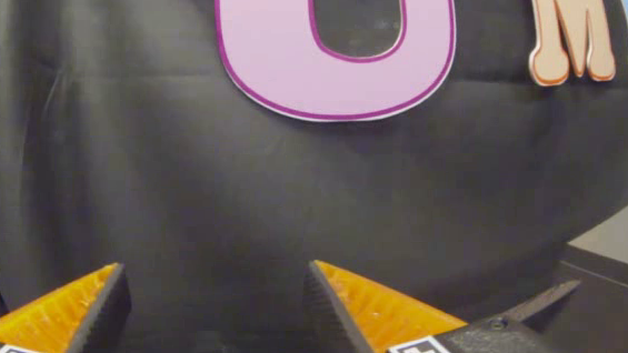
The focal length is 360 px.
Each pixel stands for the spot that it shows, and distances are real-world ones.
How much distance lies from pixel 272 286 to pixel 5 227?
0.286m

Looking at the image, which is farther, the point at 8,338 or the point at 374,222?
the point at 374,222

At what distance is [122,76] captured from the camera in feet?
0.999

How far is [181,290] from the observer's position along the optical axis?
36.6cm

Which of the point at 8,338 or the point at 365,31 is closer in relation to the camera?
the point at 8,338

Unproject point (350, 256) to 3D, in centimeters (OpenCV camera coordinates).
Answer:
(4.4, 10.2, 39.6)

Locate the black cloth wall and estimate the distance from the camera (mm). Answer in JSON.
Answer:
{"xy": [126, 98], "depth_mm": 310}

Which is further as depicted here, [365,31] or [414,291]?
[414,291]

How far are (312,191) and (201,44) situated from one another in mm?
201

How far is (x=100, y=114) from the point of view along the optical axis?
0.998 ft

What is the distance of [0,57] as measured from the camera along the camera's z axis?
21.5 centimetres

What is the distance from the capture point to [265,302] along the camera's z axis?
0.393m

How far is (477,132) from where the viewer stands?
394mm

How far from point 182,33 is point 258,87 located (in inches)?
3.85

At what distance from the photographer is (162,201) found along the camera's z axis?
1.114 feet

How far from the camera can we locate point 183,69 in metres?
0.319

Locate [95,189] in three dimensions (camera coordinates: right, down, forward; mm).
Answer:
(-213, 21, 315)

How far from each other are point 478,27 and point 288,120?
260mm
